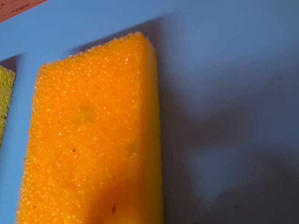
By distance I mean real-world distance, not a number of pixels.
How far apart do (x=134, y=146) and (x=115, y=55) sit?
0.150ft

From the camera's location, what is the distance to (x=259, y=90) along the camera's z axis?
11.0cm

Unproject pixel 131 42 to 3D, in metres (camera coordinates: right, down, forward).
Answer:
(-0.010, -0.033, 0.123)

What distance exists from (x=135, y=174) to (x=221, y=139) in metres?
0.039

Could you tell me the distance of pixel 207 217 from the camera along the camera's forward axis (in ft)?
0.337

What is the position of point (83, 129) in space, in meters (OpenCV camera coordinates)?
(-0.032, 0.008, 0.117)

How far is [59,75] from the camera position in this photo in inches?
5.33

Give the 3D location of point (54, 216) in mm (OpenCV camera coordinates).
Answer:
(-43, 43, 109)

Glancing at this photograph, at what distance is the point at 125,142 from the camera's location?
10.5 centimetres

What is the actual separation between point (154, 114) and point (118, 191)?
1.42 inches

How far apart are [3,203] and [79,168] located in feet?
0.249

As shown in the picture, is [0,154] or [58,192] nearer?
[58,192]

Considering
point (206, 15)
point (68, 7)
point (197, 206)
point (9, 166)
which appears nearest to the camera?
point (197, 206)

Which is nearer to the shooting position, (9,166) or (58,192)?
(58,192)

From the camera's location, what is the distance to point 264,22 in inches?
4.64

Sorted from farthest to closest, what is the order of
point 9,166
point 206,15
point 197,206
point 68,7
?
point 68,7, point 9,166, point 206,15, point 197,206

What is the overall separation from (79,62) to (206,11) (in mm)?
72

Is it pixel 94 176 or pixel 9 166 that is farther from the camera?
pixel 9 166

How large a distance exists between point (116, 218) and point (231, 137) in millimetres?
56

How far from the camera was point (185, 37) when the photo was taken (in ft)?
0.435

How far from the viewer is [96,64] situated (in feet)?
0.415

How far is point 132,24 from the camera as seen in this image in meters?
0.150

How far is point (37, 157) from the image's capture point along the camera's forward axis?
0.123m
